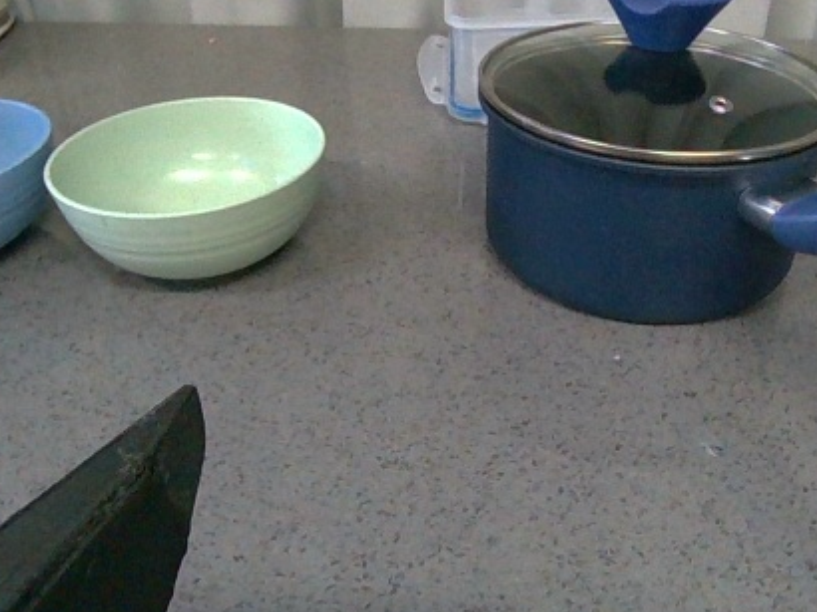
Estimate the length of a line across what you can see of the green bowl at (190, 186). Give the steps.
Real span ~ 12.1 cm
Edge pixels: (48, 188), (317, 188)
Span in the image = 317 - 48 = 269 px
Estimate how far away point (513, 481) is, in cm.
27.9
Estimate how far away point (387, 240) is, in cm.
41.7
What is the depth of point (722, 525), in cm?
26.2
